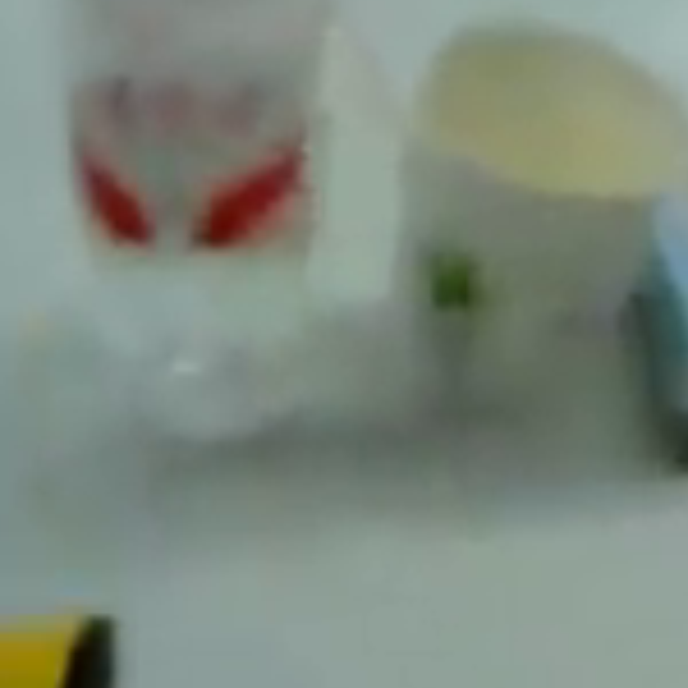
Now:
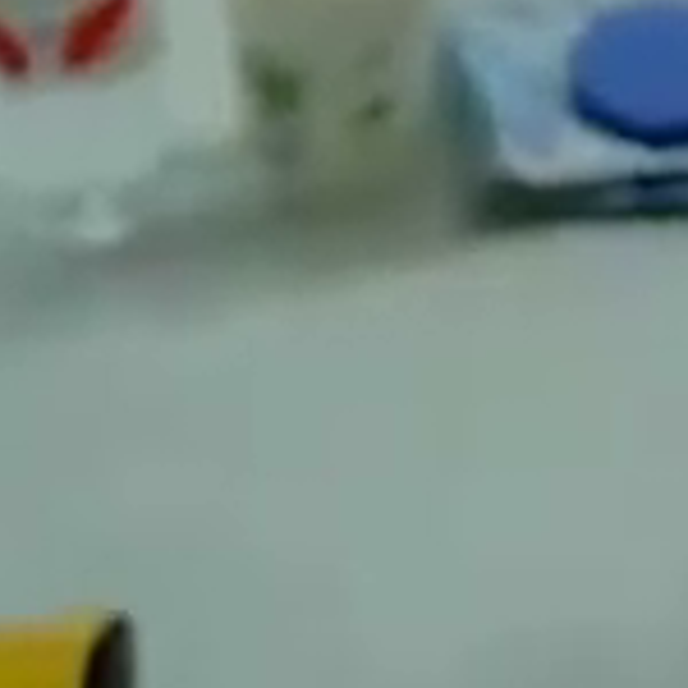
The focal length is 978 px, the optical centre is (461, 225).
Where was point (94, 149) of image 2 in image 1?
[219, 331]
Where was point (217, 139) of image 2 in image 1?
[358, 311]
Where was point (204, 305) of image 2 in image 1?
[336, 534]
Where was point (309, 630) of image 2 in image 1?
out of view
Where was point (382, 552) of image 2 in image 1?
out of view
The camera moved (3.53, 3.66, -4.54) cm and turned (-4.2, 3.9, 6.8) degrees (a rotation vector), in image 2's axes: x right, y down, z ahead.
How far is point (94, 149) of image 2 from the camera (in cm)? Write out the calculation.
Match in image 1: (219, 331)
Lens distortion: too large to triangulate
Estimated depth ~ 25.7 cm
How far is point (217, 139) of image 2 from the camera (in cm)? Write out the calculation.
Match in image 1: (358, 311)
Lens distortion: small
Without the rotation = (358, 311) rotated by (4.2, -3.9, -6.8) degrees = (298, 255)
Parallax in y = 255 - 139 = 116 px
Pixels from centre = 255 - 225 = 30 px
Depth = (focal length * move down - pixels from centre * move ahead) / parallax = (978 * 3.66 - 30 * (-4.54)) / 116 = (3579.48 - (-136.2)) / 116 = 3715.68 / 116 = 32.0 cm
